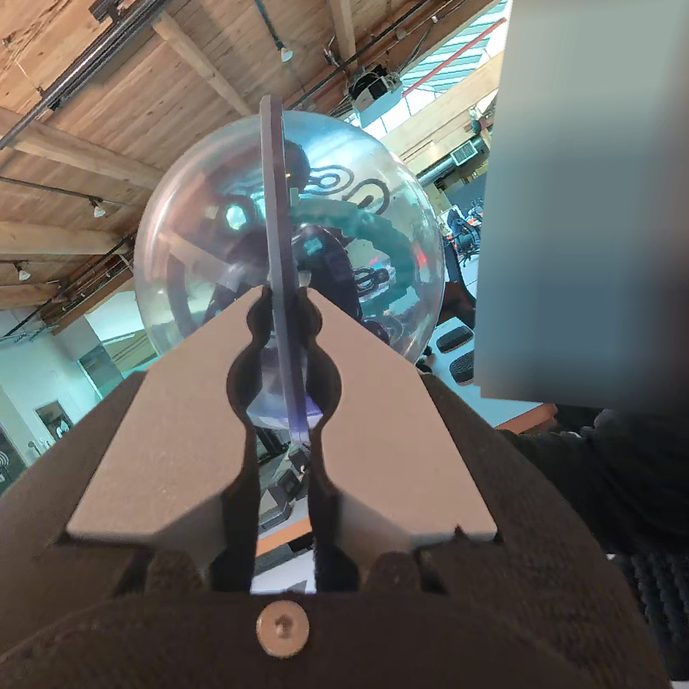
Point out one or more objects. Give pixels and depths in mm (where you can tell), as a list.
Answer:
- maze ball [290, 241]
- wooden ceiling [61, 21]: 2357 mm

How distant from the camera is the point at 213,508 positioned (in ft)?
0.218

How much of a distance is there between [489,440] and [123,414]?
0.228ft

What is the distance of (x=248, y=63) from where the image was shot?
401.1cm

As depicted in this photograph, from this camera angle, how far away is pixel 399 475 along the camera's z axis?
0.076 meters

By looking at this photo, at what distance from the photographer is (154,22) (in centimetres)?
250.3

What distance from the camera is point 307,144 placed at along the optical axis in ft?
0.501

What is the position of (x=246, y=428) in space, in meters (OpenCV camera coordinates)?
(-0.019, 0.016, 0.080)

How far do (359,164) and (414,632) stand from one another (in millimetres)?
147

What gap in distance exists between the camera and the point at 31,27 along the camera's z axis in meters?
2.267

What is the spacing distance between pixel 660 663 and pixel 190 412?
75 mm

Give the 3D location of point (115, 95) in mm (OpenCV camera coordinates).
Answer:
(-1868, -2017, 3218)

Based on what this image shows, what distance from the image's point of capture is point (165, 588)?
55mm

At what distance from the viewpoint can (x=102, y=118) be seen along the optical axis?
3351 millimetres

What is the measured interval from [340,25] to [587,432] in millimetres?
4738
